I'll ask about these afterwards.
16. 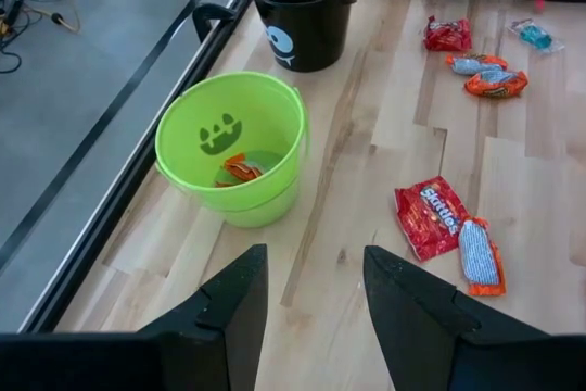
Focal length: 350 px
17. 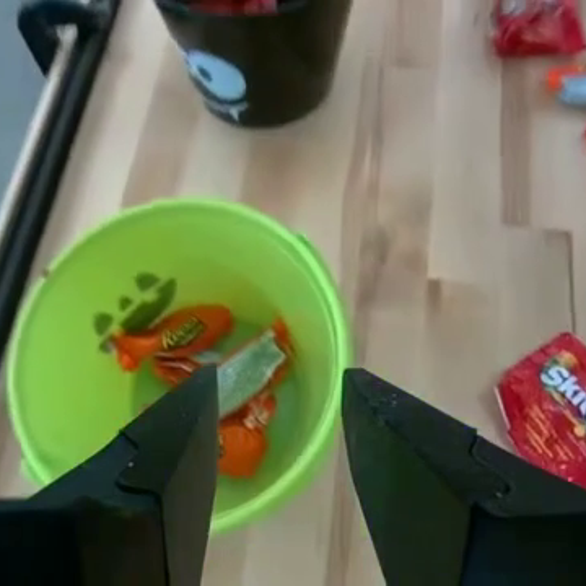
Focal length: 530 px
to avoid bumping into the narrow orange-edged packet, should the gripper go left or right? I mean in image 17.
right
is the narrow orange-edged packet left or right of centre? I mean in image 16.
right
